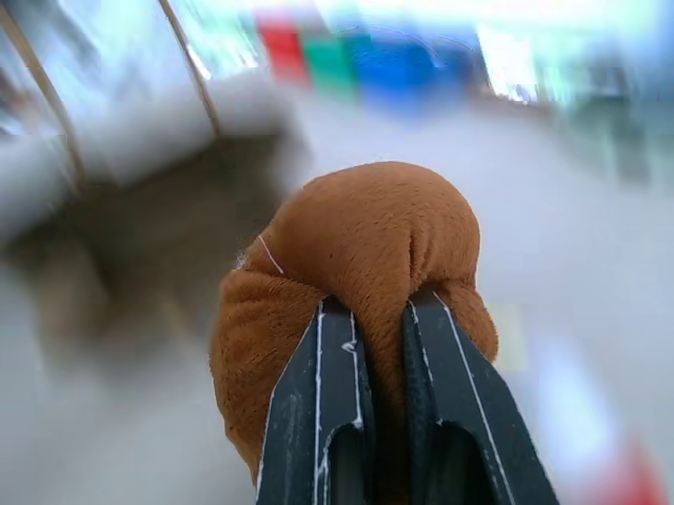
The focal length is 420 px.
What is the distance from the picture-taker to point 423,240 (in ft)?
0.29

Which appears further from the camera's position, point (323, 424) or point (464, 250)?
point (464, 250)

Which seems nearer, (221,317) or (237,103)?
(221,317)

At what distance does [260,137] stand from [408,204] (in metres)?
0.74

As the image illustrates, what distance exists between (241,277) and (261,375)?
32 millimetres

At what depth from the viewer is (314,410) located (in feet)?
0.21

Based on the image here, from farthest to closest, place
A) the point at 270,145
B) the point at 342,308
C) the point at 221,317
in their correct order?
the point at 270,145
the point at 221,317
the point at 342,308

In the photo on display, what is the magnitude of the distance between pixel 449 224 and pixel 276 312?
0.05m

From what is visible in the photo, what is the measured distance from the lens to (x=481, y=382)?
66 mm

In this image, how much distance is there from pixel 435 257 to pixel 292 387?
4.4 cm

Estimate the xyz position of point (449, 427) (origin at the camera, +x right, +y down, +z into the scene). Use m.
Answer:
(0.017, 0.026, 0.060)

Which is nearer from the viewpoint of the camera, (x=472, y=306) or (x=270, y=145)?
(x=472, y=306)

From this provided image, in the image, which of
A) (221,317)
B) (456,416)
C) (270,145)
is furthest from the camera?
(270,145)

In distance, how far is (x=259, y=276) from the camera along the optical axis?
117 mm

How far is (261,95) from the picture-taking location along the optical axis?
833 mm

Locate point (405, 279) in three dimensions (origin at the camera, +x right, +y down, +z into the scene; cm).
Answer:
(1.5, 0.5, 8.3)

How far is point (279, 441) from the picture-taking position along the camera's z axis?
61mm

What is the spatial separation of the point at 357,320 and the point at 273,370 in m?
0.03

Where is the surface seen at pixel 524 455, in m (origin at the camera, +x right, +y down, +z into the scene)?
(0.027, 0.028, 0.058)

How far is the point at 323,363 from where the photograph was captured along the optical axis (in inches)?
2.72

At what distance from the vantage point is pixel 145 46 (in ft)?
3.60

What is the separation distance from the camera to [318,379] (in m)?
0.07

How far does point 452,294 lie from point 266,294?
4.8 cm
